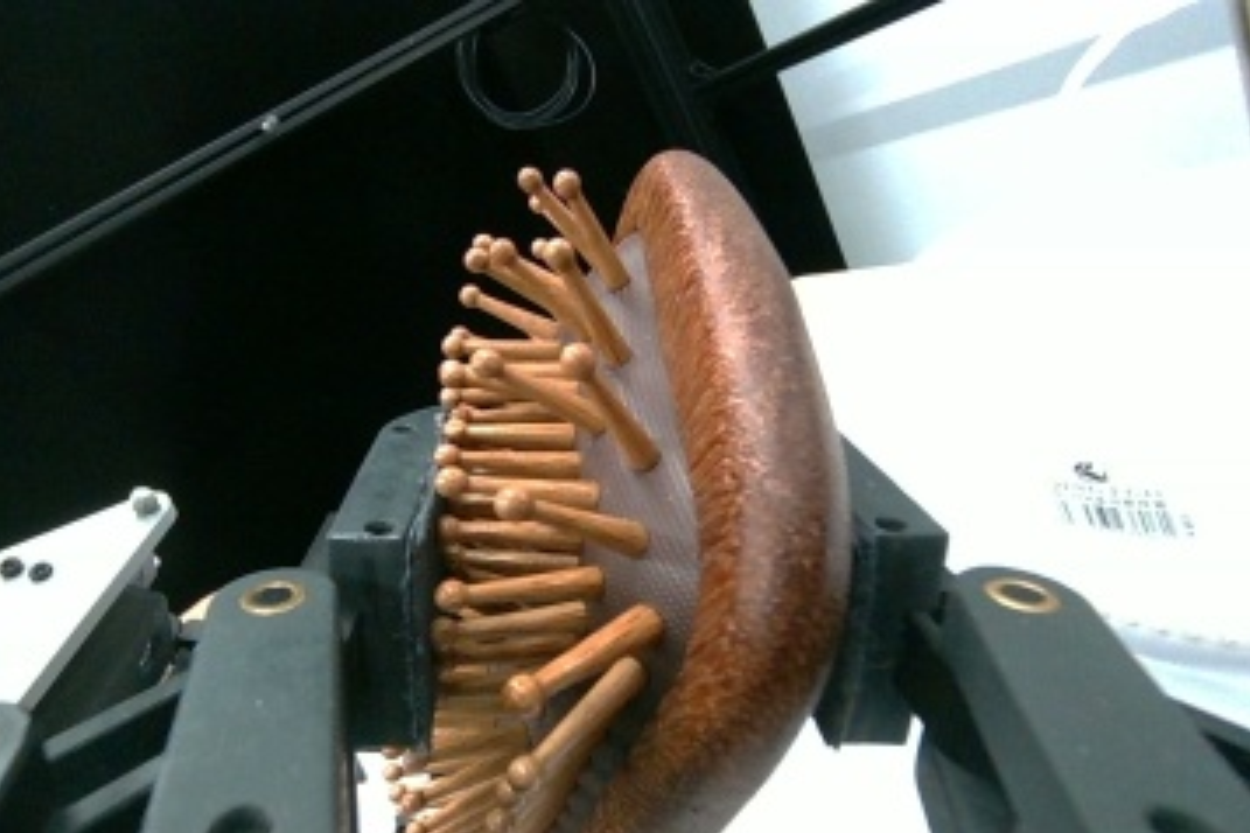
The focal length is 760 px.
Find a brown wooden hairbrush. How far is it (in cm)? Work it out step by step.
Pixel: (646, 596)
Opposite edges: (438, 479), (848, 533)
Apparent span = sqrt((848 - 438)**2 + (533 - 479)**2) = 414 px
True span ~ 4.5 cm
Distance = focal length * true span / apparent span = 760 * 4.5 / 414 = 8.3 cm
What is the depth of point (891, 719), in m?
0.082
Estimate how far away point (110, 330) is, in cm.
114.1
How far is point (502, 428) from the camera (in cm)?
9.9
